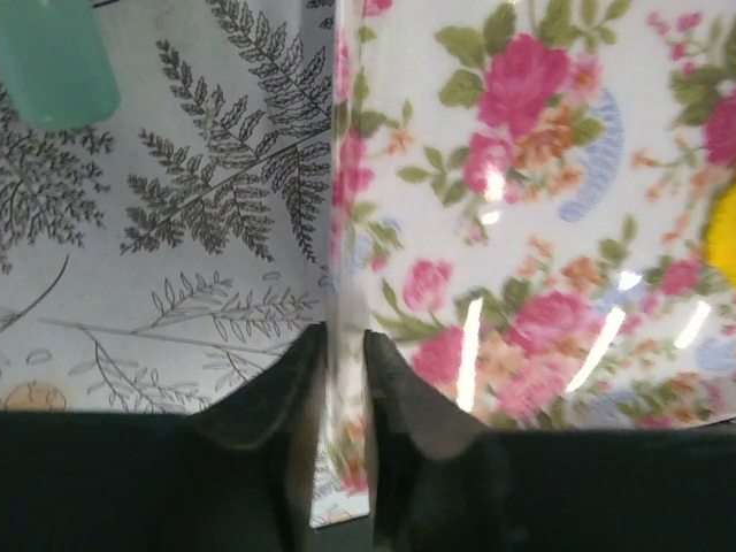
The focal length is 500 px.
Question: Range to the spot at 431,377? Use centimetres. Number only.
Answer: 18.1

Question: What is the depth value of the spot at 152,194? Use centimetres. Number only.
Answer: 12.5

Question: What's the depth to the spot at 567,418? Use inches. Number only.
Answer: 8.4

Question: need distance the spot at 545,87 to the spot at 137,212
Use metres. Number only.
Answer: 0.114

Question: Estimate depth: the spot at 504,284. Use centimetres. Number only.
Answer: 16.8

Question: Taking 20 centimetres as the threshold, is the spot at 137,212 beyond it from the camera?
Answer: No.

